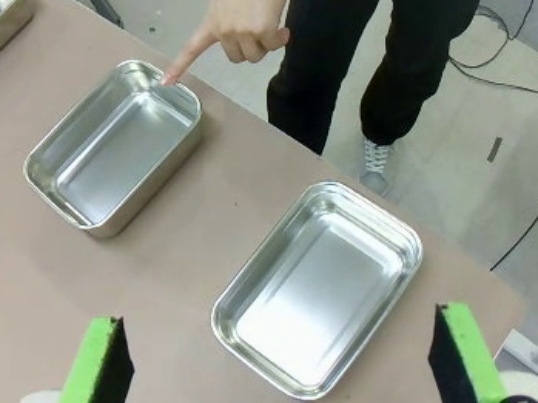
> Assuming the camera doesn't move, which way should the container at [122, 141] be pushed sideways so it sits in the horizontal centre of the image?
Right
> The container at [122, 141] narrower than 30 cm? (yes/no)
Yes
